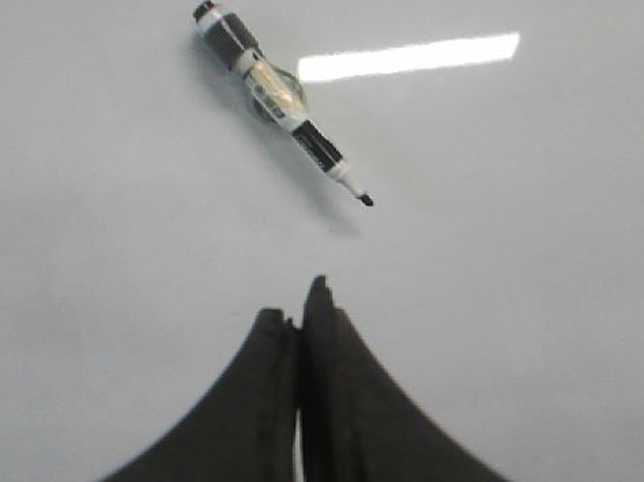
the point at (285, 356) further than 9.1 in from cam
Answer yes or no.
no
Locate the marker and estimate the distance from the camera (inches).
(279, 102), 14 in
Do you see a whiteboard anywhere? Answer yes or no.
yes
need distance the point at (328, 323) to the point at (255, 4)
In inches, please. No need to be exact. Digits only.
12
